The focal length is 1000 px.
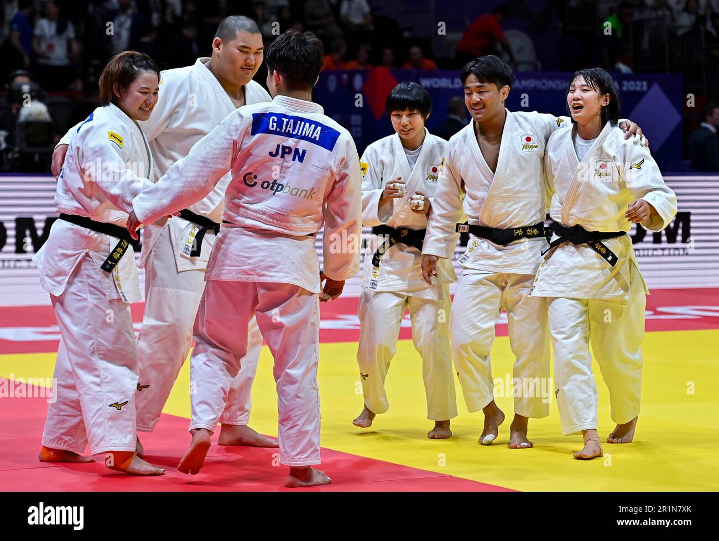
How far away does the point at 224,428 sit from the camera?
4.91 meters

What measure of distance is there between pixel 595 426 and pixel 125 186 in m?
2.40

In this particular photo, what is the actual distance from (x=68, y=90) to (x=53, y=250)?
859cm

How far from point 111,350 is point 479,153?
209 centimetres

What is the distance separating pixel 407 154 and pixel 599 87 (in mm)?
1136

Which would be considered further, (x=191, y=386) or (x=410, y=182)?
(x=410, y=182)

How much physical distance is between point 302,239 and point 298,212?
127mm

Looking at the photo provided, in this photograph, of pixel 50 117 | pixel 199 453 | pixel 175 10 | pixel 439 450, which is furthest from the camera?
pixel 175 10

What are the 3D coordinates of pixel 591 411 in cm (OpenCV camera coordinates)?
(109, 66, 468)

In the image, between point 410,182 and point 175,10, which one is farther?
point 175,10

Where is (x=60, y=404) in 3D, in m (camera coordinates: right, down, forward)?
(-1.31, 0.59, 4.38)

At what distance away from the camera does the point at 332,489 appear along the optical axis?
393 cm

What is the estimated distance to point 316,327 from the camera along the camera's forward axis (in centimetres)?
411

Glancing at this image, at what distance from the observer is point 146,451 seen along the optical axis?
4.66 meters

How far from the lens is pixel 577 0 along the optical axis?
14.1 m

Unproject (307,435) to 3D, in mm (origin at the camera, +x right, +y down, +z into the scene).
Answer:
(-208, 655, 3973)

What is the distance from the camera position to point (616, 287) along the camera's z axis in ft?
15.9

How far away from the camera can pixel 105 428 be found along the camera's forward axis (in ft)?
13.4

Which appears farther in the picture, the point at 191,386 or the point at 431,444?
the point at 431,444

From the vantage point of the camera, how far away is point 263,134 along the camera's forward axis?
156 inches

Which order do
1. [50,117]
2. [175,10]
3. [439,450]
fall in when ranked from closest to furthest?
1. [439,450]
2. [50,117]
3. [175,10]

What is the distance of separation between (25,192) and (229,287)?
6.56 m
